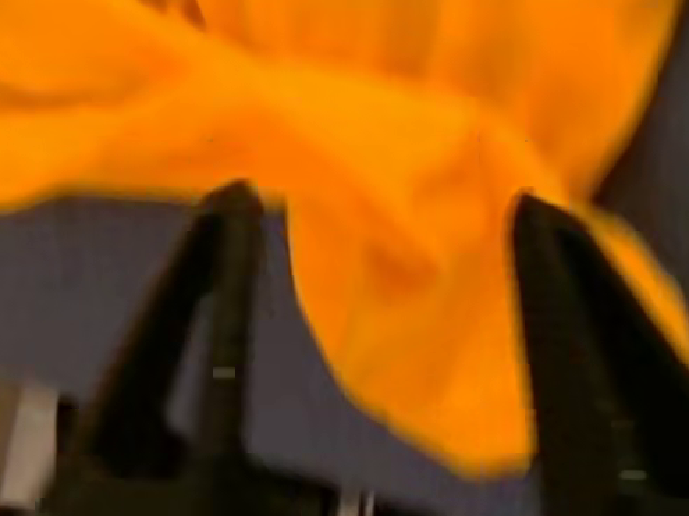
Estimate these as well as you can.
The camera is separated from the point at (532, 156) by 16 centimeters.
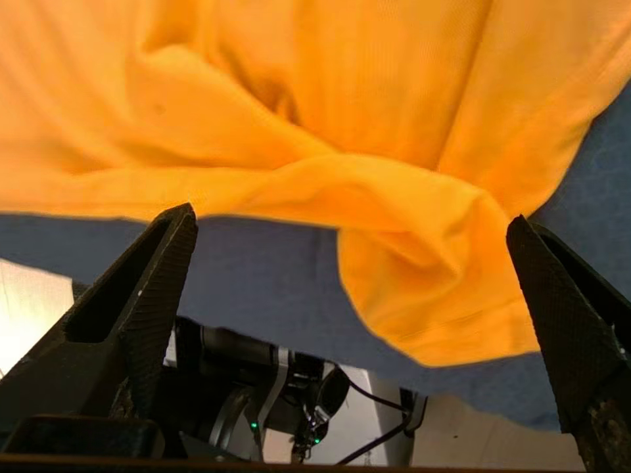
The camera is separated from the point at (252, 179) by 16 centimeters.
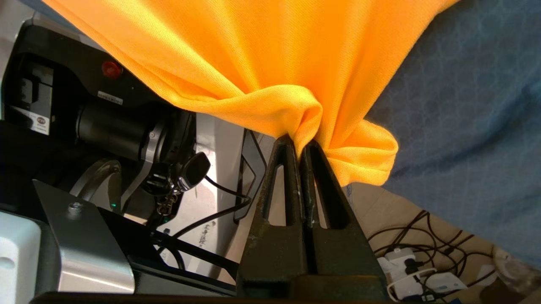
The camera is separated from the point at (112, 189) by 36 centimeters.
